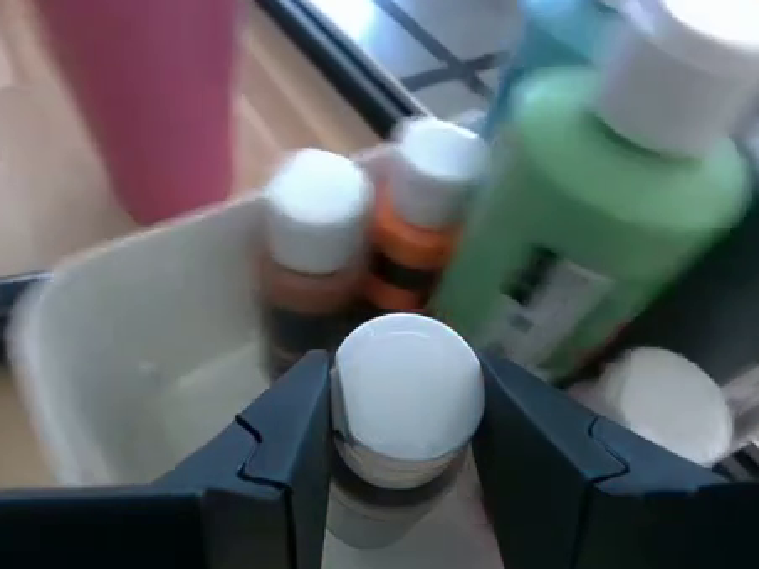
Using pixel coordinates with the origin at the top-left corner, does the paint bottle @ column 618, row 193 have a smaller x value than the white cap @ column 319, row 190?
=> No.
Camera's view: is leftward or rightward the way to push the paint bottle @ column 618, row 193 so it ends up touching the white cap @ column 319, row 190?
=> Leftward.
